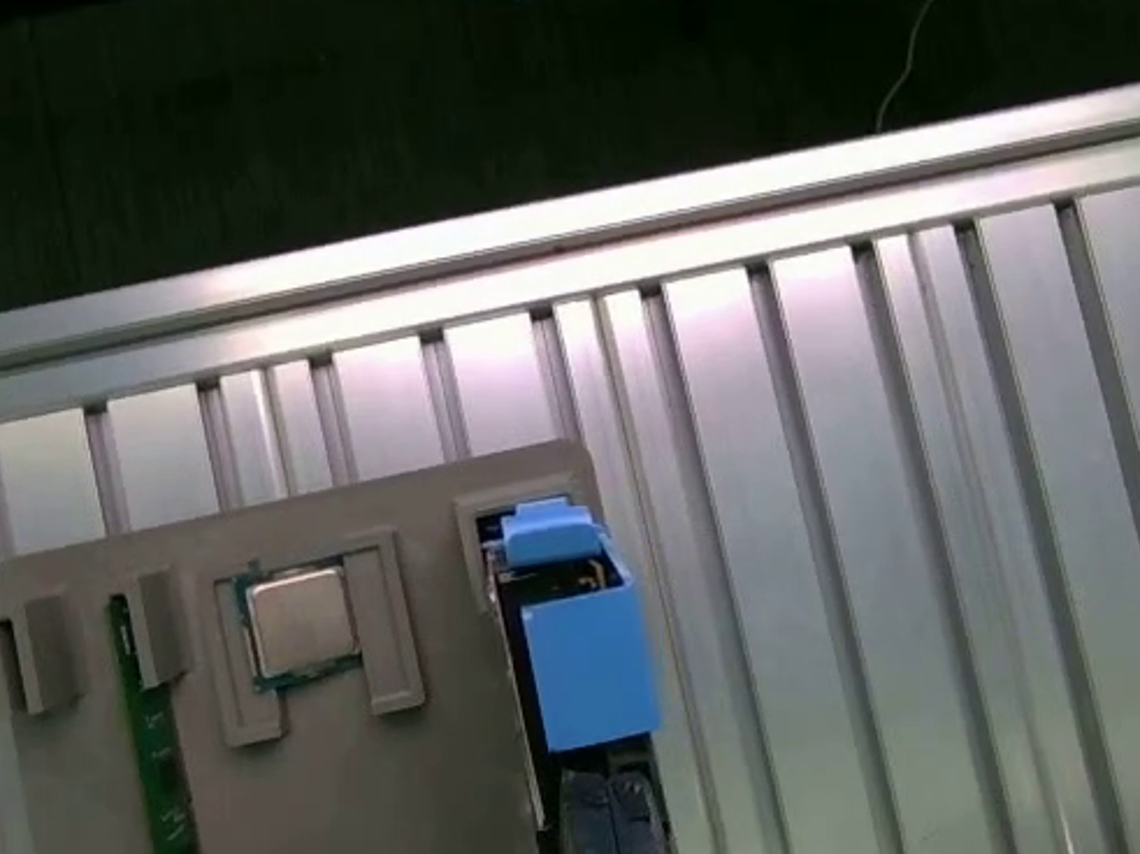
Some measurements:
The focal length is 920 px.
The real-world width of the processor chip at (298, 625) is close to 3 cm.
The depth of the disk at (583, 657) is 16 cm.
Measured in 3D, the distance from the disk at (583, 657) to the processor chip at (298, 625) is 16 cm.
